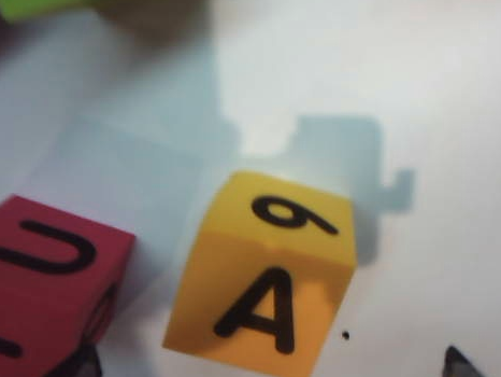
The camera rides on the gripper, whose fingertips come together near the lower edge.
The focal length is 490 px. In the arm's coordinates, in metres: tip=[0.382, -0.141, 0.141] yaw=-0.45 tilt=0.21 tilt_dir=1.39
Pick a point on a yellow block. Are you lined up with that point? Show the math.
Yellow block: at (261, 280)
Spot straight below the gripper: (298, 230)
Error right in the image ~ -0.010 m
Error up in the image ~ -0.014 m
Image right, in the arm's axes = (cos(yaw), sin(yaw)) = (cos(-0.45), sin(-0.45)) = (0.900, -0.435)
Image up, in the arm's axes = (-sin(yaw), cos(yaw)) = (0.435, 0.900)
Move = error right * image right + error up * image up = -0.010 * (0.900, -0.435) + (-0.014) * (0.435, 0.900) = (-0.015, -0.008) m
Target = tip + move = (0.382, -0.141) + (-0.015, -0.008) = (0.367, -0.149) m
Length of the move = sqrt((-0.015)**2 + (-0.008)**2) = 0.017 m
Lined up (within 0.02 m)? 0.017 < 0.02, so yes
